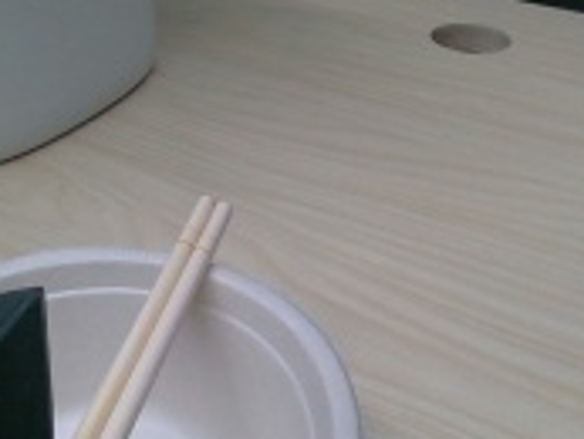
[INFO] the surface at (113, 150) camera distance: 349 mm
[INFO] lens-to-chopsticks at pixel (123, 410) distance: 158 mm
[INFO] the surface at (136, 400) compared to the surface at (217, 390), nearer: the surface at (136, 400)
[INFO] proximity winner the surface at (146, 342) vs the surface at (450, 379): the surface at (146, 342)
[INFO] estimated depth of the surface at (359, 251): 286 mm
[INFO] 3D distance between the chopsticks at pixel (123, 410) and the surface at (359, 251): 146 mm
